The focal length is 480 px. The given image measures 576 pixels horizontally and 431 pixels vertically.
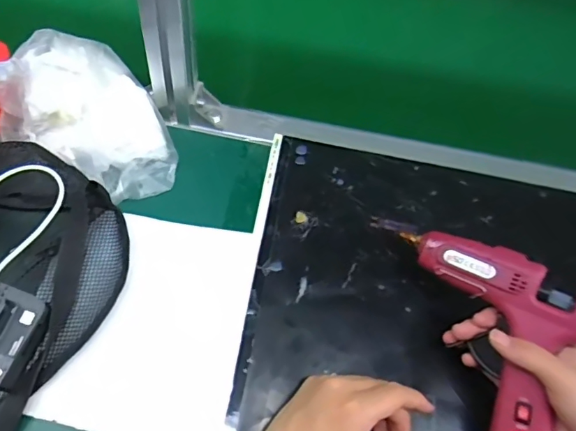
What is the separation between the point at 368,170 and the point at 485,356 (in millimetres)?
216

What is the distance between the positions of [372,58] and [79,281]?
2.177 ft

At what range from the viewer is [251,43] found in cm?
98.8

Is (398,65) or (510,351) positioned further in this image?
(398,65)

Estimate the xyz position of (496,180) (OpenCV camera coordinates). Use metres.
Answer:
(0.226, -0.041, 0.554)

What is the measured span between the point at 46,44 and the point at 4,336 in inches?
11.10

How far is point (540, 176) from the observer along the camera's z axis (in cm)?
56.2

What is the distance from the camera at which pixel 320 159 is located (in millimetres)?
541

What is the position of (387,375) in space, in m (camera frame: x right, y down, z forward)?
(0.085, 0.140, 0.449)

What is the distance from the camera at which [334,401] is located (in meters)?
0.370

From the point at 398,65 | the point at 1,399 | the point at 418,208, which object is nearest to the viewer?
the point at 1,399

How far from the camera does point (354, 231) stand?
1.689 feet

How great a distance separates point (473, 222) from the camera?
53.9 cm

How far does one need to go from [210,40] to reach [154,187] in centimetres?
61.9

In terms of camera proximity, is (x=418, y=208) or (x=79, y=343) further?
(x=418, y=208)

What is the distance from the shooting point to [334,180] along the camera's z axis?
534mm

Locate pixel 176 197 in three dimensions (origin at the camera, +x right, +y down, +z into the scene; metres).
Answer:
(-0.122, -0.021, 0.502)

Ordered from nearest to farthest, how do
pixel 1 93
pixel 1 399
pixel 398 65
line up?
pixel 1 399
pixel 1 93
pixel 398 65

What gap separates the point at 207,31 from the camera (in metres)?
0.988

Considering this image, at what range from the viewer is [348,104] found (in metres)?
0.967

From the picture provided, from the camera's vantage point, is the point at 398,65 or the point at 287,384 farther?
the point at 398,65

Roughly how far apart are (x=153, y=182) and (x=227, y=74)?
61.8 cm

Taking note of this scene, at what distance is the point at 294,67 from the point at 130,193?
1.990 ft
